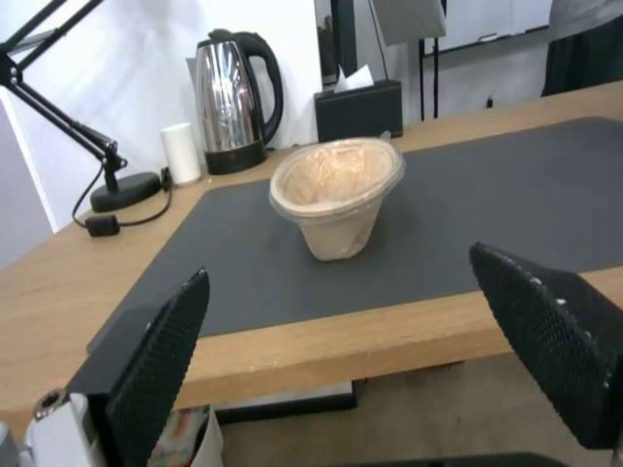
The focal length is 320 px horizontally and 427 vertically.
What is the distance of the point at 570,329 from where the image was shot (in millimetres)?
76

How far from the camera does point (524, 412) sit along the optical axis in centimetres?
115.6

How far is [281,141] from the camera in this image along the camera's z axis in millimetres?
896

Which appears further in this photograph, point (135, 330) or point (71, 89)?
point (71, 89)

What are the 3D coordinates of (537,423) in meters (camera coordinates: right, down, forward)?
(0.794, 0.493, 1.118)

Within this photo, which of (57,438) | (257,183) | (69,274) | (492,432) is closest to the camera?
(57,438)

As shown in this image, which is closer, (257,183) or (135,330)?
(135,330)

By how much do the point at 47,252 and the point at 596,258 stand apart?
2.496 feet

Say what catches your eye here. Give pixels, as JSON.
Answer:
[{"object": "bowl", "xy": [333, 194]}]

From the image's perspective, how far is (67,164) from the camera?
91.1 centimetres

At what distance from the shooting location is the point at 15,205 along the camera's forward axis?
2.781ft

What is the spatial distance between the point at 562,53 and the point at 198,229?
1.409 metres

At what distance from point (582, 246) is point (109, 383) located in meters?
0.390

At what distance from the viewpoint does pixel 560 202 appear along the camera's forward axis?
1.263 ft

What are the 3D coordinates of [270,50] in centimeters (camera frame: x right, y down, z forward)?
(-10.2, -34.0, 75.4)

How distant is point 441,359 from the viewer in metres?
0.240

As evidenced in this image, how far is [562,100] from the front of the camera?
821 mm

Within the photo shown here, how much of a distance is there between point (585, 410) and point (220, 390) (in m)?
0.231
